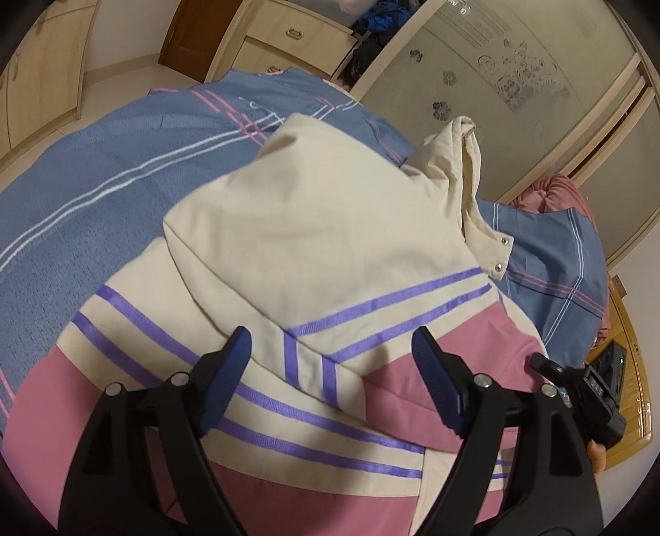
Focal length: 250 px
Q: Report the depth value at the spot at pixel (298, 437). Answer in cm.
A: It's about 10.7 cm away.
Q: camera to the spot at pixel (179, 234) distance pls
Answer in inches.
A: Somewhere near 4.8 in.
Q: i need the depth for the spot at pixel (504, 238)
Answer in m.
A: Approximately 0.323 m.
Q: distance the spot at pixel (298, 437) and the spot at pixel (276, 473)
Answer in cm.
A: Somewhere around 2.4 cm.
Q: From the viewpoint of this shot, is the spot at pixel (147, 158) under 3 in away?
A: no
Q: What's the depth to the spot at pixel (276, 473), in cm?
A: Depth: 8.9 cm.
